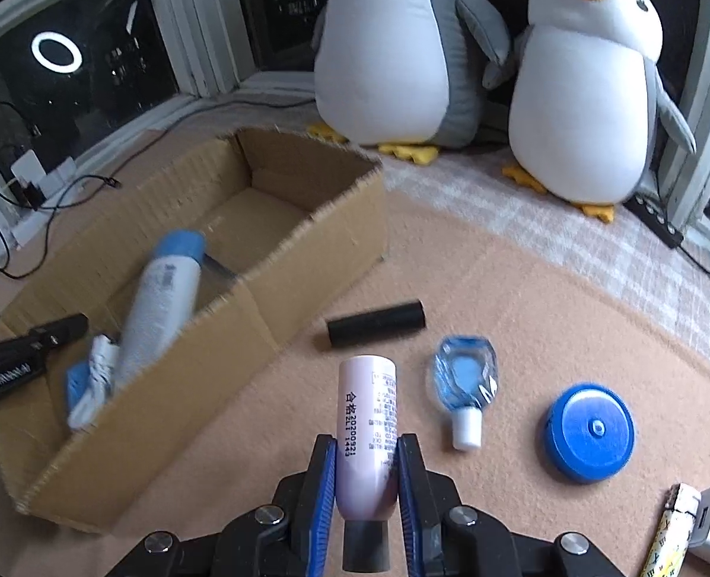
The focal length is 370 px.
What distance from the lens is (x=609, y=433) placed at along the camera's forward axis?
0.133 metres

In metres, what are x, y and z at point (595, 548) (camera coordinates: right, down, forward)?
(0.052, 0.053, 0.051)

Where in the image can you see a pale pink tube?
(367, 432)

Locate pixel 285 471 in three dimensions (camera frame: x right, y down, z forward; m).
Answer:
(-0.034, 0.085, 0.155)

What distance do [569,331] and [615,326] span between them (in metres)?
0.037

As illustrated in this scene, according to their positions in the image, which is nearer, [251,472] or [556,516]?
[556,516]

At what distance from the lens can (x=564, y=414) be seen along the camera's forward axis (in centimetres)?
14.3

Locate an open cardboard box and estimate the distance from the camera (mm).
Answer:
(299, 289), 180 mm

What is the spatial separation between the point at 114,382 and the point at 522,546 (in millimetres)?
201

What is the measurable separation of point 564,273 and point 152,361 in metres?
0.237

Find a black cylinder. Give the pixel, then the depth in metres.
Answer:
(376,323), 0.189 metres

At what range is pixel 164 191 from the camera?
259 mm

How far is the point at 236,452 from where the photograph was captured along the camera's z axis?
0.163m

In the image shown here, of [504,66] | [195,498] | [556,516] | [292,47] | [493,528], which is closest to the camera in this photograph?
[493,528]

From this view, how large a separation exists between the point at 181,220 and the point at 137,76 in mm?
479

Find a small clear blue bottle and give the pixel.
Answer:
(463,381)

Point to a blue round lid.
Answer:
[589,432]

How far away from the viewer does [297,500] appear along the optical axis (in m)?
0.079

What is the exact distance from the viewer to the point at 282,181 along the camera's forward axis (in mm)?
284

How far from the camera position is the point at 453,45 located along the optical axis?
25.3 cm

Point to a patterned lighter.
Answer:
(664, 562)

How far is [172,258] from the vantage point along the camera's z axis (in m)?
0.218

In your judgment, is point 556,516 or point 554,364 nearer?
point 556,516
